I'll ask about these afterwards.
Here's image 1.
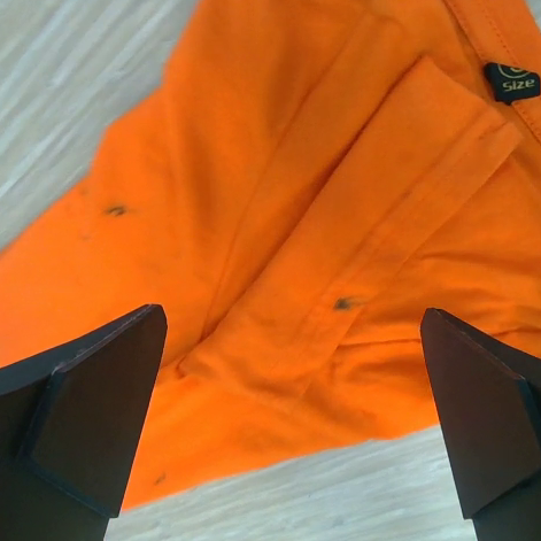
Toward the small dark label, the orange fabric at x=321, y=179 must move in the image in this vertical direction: up.
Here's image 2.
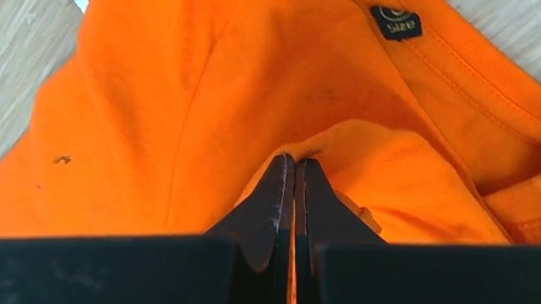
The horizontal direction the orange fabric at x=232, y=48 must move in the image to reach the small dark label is right.
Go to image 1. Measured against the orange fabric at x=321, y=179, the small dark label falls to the right in the image.
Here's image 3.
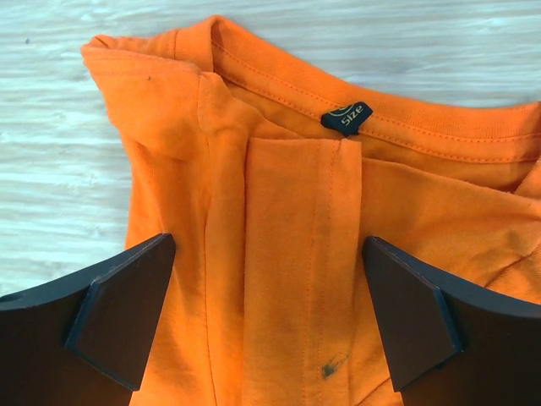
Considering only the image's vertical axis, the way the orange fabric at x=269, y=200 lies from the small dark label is down.
